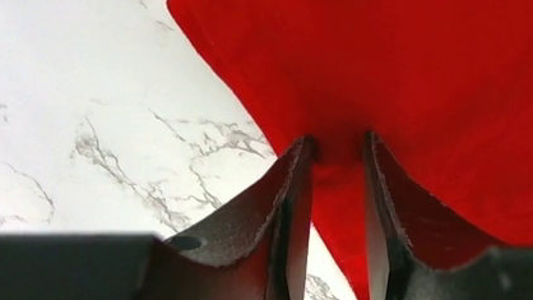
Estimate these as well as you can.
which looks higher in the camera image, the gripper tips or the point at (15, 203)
the gripper tips

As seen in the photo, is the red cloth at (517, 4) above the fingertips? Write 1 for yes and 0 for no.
1

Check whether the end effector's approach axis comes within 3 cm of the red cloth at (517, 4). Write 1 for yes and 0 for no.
0

